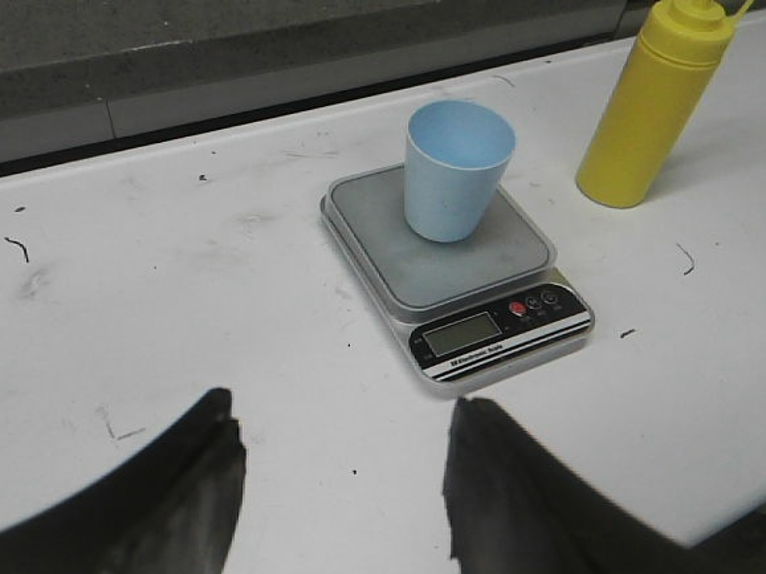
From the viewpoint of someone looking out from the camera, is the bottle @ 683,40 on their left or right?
right
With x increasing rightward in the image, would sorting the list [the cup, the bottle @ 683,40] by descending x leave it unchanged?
no
